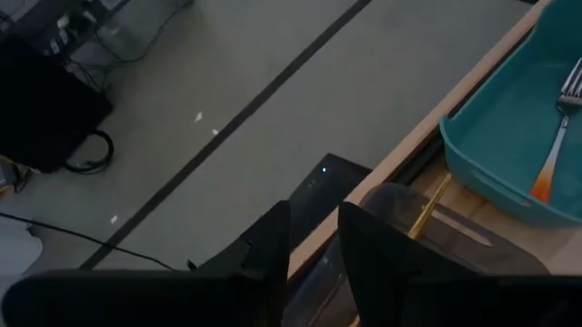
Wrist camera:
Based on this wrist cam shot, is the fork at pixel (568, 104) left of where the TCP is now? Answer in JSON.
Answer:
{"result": false}
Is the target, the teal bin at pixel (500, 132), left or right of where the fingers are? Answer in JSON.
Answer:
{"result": "right"}
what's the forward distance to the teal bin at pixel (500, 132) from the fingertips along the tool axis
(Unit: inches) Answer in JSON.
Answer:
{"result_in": 8.1}
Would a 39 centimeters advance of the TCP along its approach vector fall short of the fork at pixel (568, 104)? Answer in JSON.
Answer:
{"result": false}
